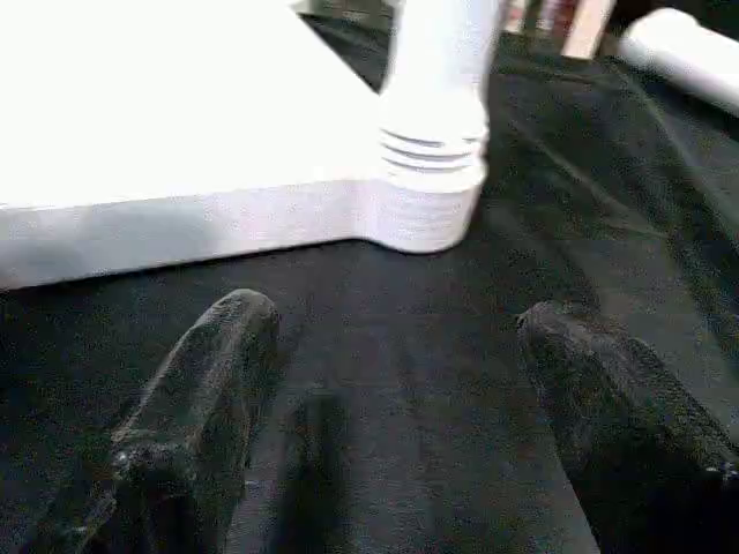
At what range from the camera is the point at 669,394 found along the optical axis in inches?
2.58

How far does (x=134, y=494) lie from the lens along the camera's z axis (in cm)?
5.3

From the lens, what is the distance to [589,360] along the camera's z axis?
0.246 ft

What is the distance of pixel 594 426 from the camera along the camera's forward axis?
0.075 meters

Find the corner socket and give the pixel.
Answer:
[433,173]

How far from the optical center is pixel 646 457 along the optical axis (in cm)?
6.5

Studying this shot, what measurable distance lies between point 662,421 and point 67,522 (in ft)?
0.245

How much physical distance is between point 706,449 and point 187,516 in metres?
0.068

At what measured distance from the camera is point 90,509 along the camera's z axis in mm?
49

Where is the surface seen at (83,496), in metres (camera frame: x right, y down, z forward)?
(-0.032, 0.024, 0.050)

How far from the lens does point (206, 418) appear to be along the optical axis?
61 millimetres

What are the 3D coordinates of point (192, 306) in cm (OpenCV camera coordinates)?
(-7.7, 1.1, 20.0)

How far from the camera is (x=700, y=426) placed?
6.0cm

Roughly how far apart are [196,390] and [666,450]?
66 mm

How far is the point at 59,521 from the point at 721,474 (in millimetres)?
78
